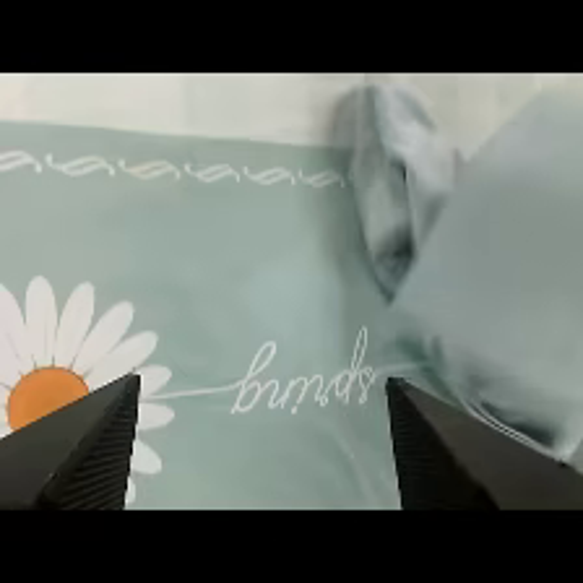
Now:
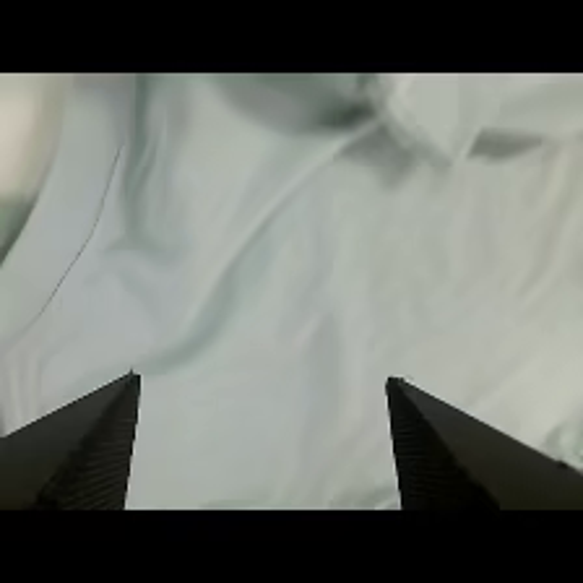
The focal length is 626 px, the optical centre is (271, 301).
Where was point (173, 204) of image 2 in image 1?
out of view
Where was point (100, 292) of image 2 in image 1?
out of view
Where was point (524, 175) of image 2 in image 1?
[361, 96]
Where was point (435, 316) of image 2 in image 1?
[310, 239]
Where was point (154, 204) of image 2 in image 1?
out of view
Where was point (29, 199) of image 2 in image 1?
out of view
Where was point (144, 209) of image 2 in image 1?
out of view
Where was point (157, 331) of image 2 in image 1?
out of view
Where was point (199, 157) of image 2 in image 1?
out of view
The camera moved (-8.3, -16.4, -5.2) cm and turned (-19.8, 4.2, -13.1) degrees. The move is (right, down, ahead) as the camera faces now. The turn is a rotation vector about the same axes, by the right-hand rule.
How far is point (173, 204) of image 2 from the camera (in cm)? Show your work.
In image 1: out of view, so can't triangulate
Depth by eye ≈ 27.4 cm
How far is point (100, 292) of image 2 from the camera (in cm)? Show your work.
In image 1: out of view, so can't triangulate
Depth by eye ≈ 27.0 cm
